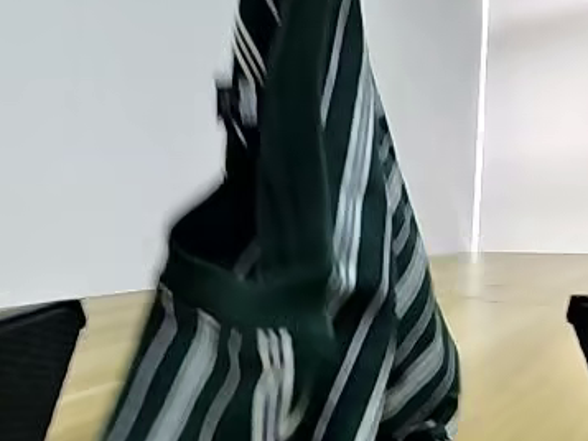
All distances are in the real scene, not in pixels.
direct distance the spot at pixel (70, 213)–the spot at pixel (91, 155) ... 8.1 centimetres
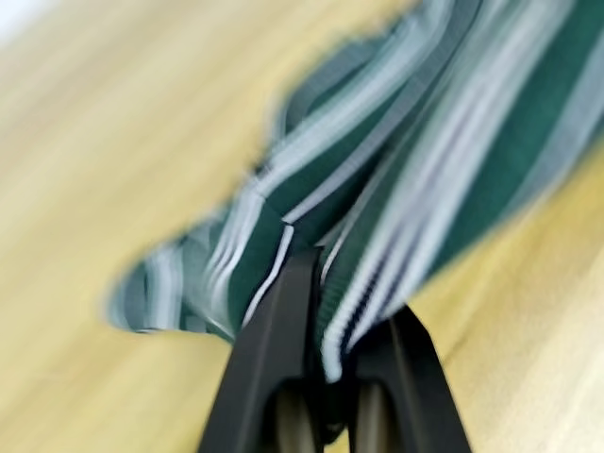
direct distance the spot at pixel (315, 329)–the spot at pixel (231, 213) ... 12.0 centimetres
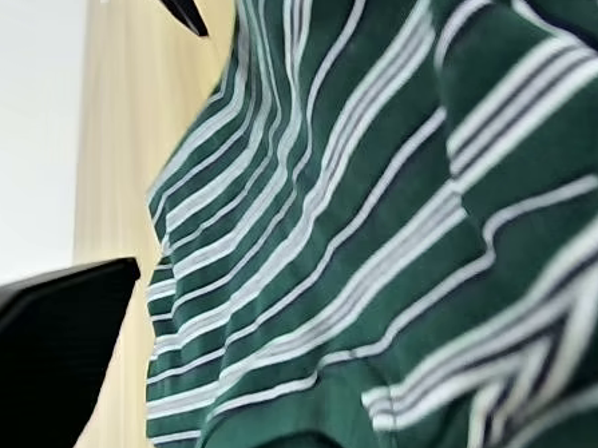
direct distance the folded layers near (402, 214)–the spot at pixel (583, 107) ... 5.0 centimetres
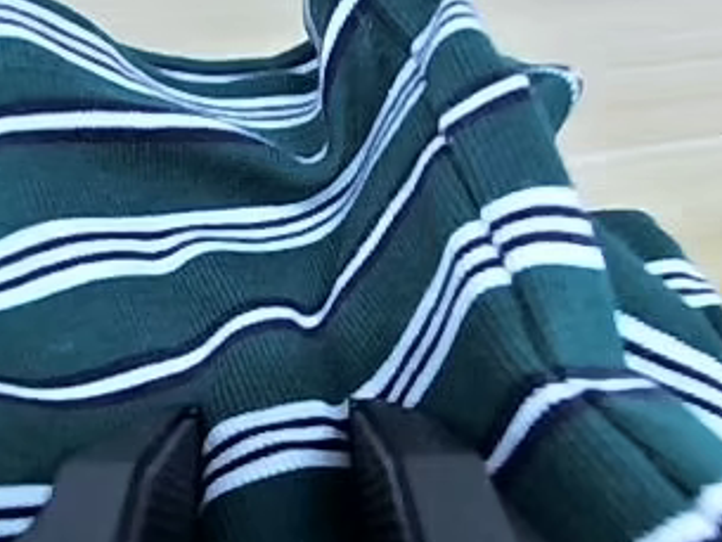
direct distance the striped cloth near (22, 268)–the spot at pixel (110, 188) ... 2.1 centimetres
